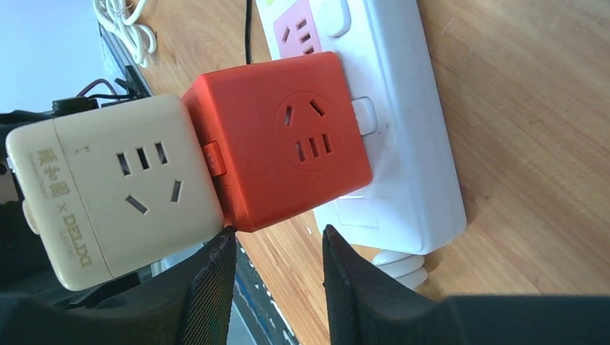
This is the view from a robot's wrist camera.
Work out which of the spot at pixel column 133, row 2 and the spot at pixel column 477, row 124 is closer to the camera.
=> The spot at pixel column 477, row 124.
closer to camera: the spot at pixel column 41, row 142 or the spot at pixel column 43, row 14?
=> The spot at pixel column 41, row 142.
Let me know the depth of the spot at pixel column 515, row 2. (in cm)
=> ~12.4cm.
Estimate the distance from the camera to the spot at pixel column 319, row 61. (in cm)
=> ~14.5cm.
